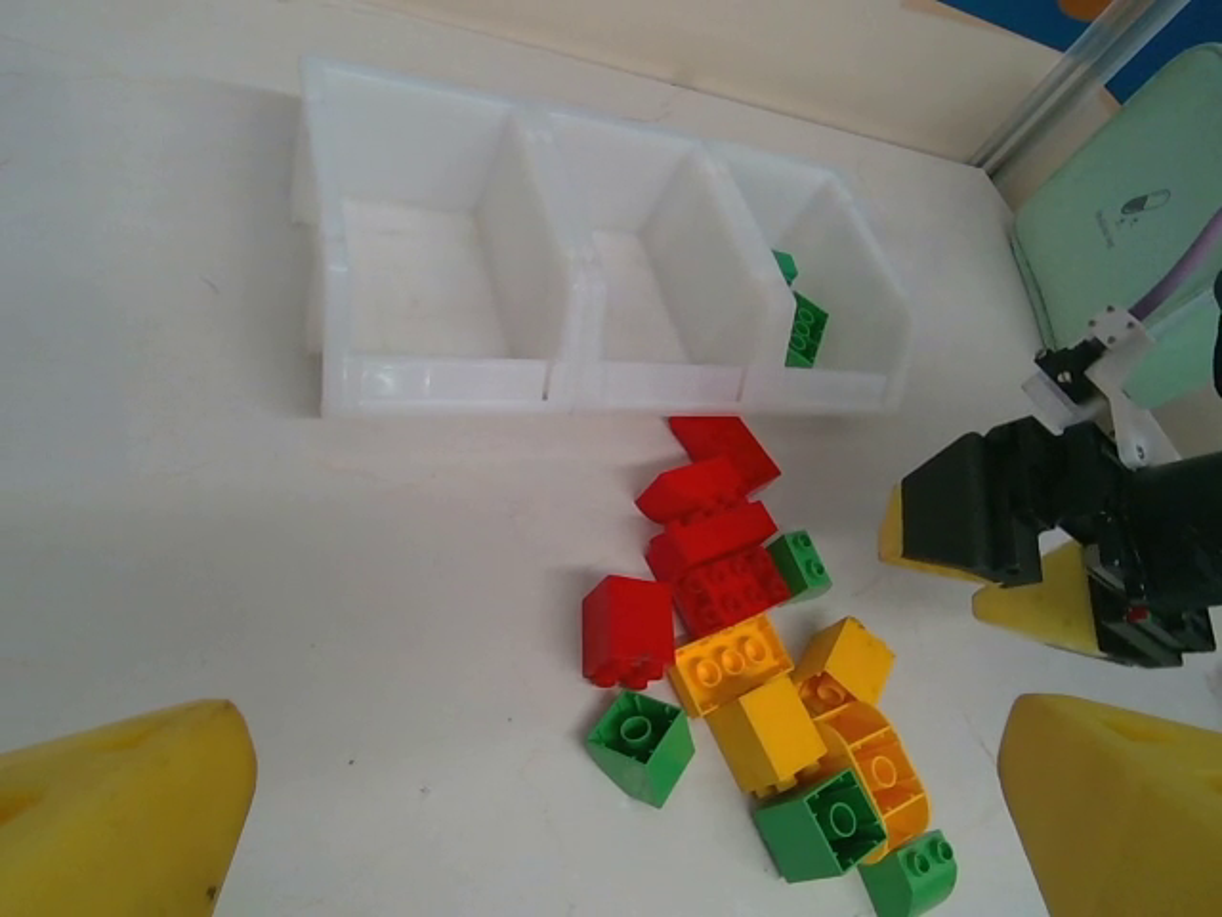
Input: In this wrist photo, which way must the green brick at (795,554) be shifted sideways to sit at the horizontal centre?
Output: left
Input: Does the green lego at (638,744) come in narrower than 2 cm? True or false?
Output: false
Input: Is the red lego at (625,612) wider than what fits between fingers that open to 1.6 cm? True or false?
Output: true
